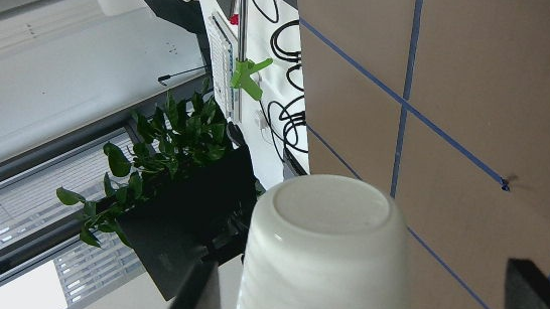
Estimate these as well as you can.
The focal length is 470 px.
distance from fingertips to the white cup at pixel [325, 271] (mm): 15
